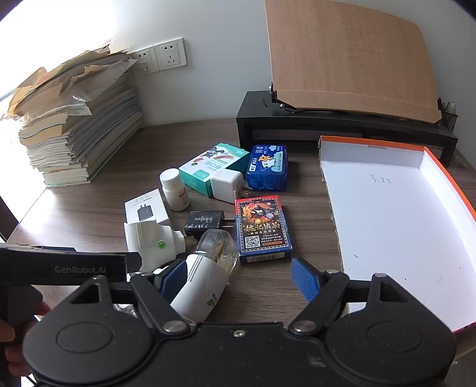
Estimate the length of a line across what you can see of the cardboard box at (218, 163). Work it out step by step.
Actual span ≈ 10.6 cm
Opposite edges: (189, 186), (240, 148)
Span in the image = √((240 − 189)² + (186 − 148)²) = 64 px
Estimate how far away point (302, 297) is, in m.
0.20
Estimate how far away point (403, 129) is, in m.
0.31
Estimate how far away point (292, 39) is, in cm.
32.8
